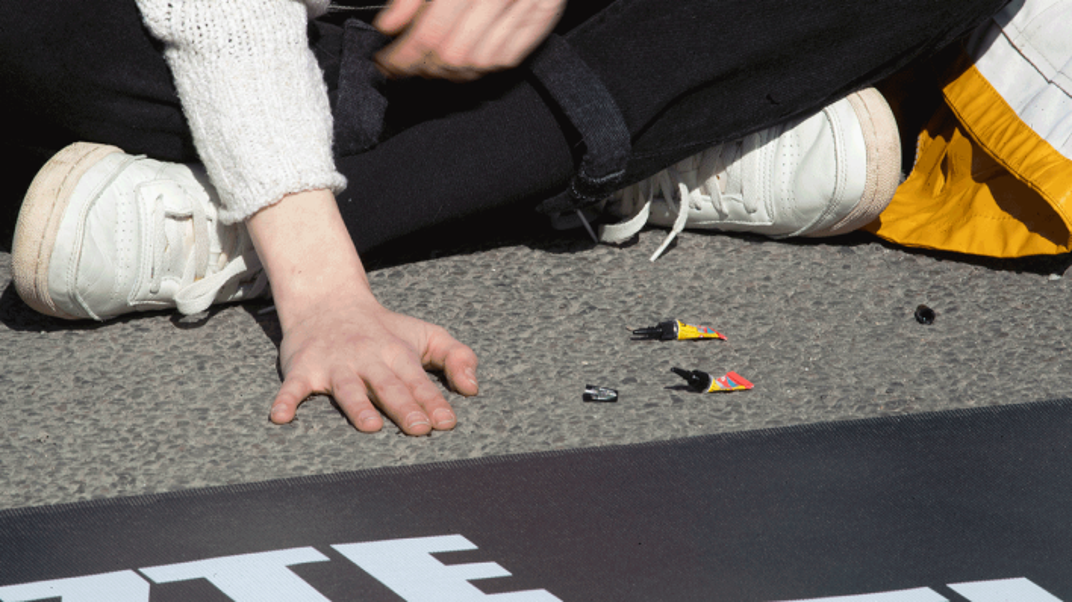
[INFO] the white sneaker @ column 775, row 179 camera range: 113.0 centimeters.
[INFO] lens-to-red-tipped glue tube @ column 677, row 332 distance: 103.1 centimeters.
[INFO] deeper of point column 380, row 489 and point column 177, row 144: Point column 177, row 144.
